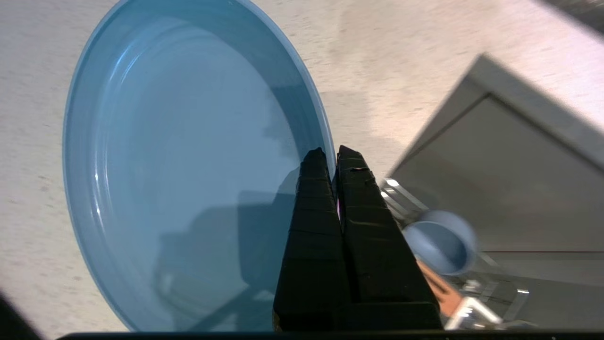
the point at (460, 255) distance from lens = 472 millimetres.
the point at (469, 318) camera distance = 489 millimetres.
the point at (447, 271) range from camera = 494 millimetres.
